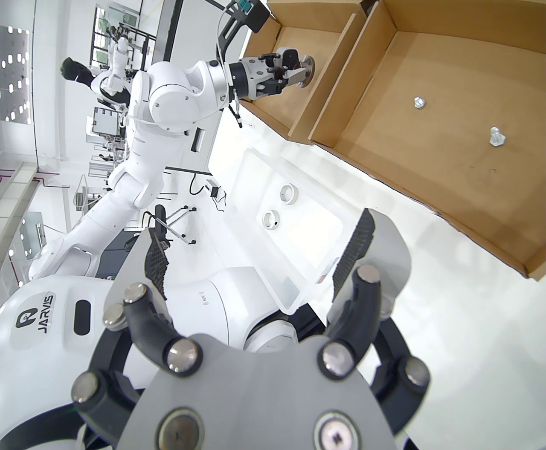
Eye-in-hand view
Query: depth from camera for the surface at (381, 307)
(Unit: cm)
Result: 6.7 centimetres
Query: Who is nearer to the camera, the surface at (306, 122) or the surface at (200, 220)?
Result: the surface at (306, 122)
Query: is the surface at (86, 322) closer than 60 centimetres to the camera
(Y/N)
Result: Y
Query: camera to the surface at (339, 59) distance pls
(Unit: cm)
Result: 31.7 centimetres
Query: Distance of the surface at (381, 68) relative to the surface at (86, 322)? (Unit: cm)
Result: 64.7 centimetres
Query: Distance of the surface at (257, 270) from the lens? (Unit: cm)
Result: 39.2 centimetres
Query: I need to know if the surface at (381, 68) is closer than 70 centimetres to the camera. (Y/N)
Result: Y
